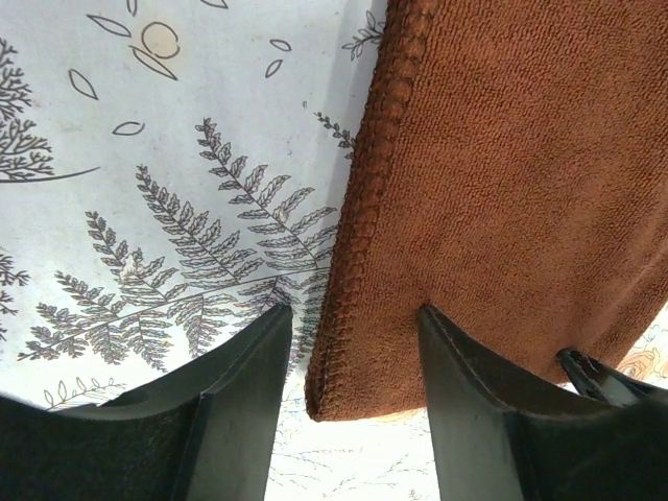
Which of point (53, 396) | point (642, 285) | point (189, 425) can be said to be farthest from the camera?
point (642, 285)

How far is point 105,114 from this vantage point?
10.4 centimetres

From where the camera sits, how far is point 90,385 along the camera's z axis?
147mm

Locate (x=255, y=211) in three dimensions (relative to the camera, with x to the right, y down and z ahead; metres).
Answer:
(-0.022, -0.011, 0.127)

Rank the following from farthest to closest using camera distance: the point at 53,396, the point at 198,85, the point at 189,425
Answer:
the point at 53,396
the point at 198,85
the point at 189,425

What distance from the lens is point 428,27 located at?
0.336ft

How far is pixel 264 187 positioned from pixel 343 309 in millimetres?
45

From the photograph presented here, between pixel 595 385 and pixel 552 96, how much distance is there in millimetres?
119

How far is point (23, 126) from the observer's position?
10.1 cm

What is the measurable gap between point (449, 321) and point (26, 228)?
110 mm

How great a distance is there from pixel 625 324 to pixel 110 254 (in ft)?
0.654

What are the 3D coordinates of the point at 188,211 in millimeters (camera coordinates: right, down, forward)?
(-38, -10, 122)

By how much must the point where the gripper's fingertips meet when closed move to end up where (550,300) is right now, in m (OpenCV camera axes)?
(0.075, -0.002, 0.014)

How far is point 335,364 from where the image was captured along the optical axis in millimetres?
154

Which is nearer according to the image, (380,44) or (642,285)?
(380,44)

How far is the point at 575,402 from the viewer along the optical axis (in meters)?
0.068

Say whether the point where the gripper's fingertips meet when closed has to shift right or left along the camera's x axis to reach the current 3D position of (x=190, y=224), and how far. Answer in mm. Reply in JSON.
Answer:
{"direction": "left", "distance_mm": 45}

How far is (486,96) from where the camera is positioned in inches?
4.44

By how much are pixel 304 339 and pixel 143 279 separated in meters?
0.058

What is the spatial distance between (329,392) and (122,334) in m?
0.071

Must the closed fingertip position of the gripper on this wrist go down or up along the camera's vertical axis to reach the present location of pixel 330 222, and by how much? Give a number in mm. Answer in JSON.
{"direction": "up", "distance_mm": 29}

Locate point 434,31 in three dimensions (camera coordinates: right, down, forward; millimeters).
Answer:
(24, -51, 103)

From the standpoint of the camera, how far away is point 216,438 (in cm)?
7.5

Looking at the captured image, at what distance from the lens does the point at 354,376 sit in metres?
0.160

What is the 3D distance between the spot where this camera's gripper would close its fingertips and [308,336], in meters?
0.022

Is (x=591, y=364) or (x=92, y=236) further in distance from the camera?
(x=591, y=364)

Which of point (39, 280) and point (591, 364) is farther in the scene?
point (591, 364)
